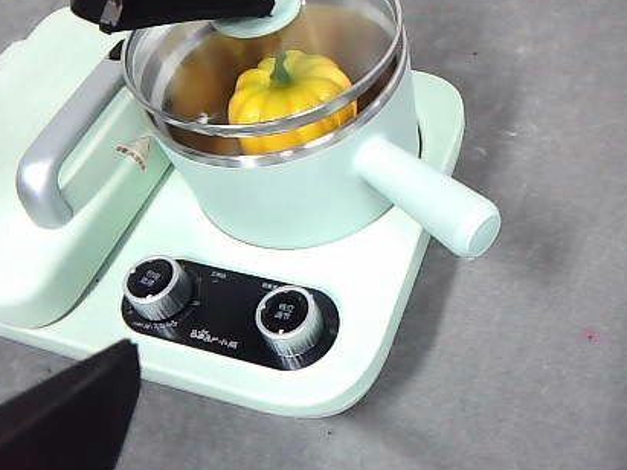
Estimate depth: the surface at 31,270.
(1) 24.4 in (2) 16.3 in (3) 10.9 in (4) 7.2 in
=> (2) 16.3 in
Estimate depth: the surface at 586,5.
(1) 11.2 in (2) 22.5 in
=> (2) 22.5 in
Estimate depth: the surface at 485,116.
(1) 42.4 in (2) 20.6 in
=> (2) 20.6 in
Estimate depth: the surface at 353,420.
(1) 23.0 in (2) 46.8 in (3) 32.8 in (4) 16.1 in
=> (4) 16.1 in
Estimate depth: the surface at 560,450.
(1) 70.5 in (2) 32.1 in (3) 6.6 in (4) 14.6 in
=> (4) 14.6 in
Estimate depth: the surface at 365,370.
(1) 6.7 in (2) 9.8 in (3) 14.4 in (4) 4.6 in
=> (3) 14.4 in
